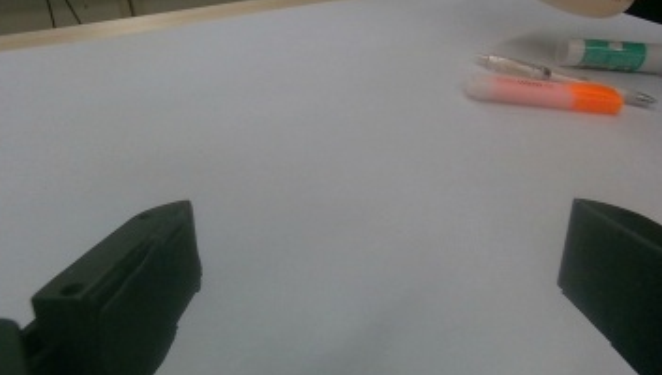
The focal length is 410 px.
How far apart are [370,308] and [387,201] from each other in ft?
0.228

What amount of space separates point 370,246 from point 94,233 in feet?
0.446

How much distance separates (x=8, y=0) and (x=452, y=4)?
1181 mm

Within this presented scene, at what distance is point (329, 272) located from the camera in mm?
191

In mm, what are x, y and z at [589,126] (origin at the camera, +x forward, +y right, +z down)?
(300, 194, -46)

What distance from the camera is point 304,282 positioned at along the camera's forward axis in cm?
18.6

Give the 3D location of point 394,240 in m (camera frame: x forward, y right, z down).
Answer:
(0.207, 0.033, 0.027)

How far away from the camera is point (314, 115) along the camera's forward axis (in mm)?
290

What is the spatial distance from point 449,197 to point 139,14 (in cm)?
142.9

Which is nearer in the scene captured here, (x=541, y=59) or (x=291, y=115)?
(x=291, y=115)

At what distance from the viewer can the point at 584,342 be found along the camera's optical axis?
169mm

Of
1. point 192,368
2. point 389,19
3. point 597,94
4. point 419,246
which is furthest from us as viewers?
point 389,19

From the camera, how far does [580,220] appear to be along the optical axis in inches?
3.44

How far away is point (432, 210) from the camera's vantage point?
0.224 metres

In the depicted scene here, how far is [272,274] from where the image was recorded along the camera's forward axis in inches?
7.41

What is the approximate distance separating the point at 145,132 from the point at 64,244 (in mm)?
94

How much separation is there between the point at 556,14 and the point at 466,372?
491 mm

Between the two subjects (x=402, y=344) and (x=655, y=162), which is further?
(x=655, y=162)

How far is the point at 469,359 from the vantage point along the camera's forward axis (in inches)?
6.35

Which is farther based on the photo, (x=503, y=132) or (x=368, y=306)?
(x=503, y=132)

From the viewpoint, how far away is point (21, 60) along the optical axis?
0.321 meters

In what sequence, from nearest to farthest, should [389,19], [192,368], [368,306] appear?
1. [192,368]
2. [368,306]
3. [389,19]

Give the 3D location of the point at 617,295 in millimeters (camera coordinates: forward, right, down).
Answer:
(77, 56, 21)
